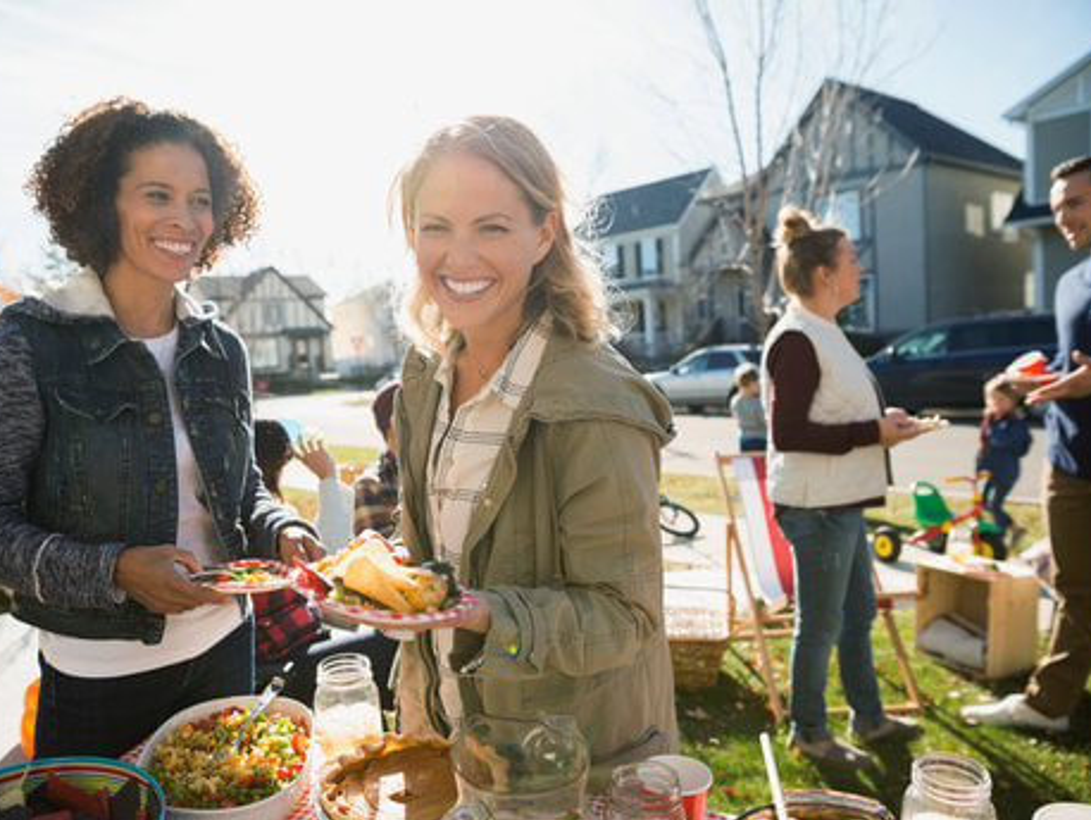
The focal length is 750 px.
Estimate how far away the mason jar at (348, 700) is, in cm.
207.4
